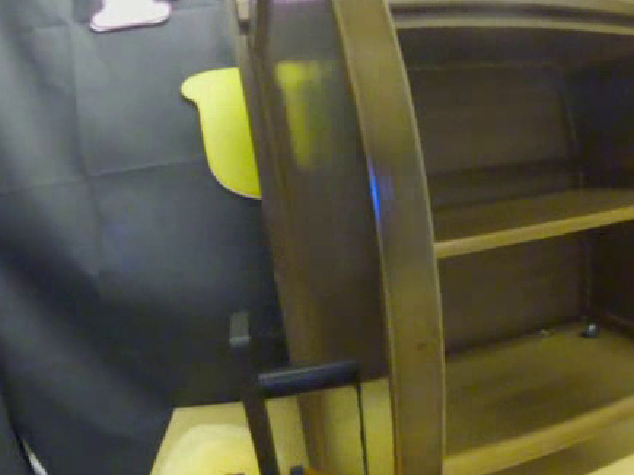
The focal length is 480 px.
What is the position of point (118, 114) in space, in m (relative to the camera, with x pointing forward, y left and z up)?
(0.829, 0.385, 0.279)

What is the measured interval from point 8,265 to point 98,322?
22.0 centimetres

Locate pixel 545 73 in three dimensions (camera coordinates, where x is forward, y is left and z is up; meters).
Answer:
(0.763, -0.445, 0.349)

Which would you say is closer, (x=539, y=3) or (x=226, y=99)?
(x=539, y=3)

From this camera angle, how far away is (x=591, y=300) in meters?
0.84

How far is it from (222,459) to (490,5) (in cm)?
64.0

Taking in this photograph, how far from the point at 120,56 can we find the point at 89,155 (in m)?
0.26

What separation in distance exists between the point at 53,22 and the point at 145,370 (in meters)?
0.88

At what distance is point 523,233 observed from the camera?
0.40 metres

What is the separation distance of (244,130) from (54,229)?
423mm

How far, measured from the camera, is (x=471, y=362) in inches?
30.08

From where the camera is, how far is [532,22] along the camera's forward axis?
38.4cm

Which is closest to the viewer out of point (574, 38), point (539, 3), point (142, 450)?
point (539, 3)

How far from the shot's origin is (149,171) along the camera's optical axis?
2.753 feet

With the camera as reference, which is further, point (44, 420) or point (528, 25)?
point (44, 420)

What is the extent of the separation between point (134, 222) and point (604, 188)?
0.85 m

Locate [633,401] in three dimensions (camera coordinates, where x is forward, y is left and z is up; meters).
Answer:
(0.498, -0.447, -0.250)

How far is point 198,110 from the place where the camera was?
33.91 inches

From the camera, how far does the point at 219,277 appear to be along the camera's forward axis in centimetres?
87.0

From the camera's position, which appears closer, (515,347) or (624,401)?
(624,401)

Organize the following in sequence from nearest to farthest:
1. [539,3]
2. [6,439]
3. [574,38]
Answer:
[539,3] < [574,38] < [6,439]

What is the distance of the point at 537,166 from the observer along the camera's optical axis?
2.581 ft

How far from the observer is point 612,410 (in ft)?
1.63
